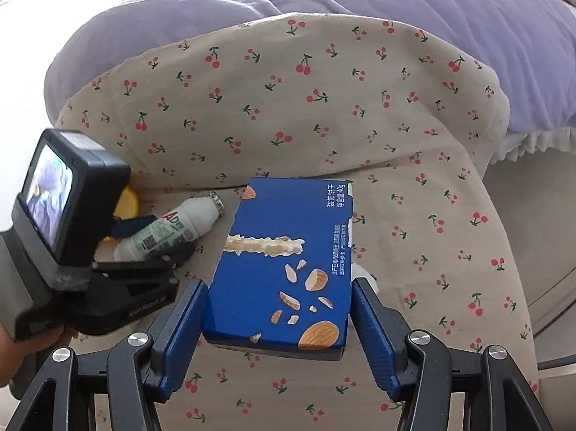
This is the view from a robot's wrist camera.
Prompt: With the gripper opened to 20 mm, will the blue biscuit box fit between the fingers? Yes or no?
Response: No.

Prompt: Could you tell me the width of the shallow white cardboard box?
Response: Not in view.

